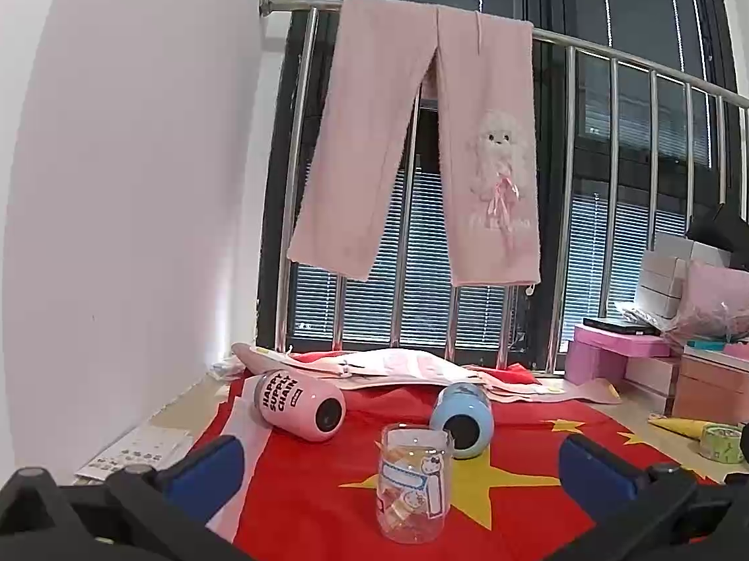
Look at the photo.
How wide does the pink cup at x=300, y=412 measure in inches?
3.3 inches
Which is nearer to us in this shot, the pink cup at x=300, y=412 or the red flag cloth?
the red flag cloth
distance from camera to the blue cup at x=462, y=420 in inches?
23.5 inches
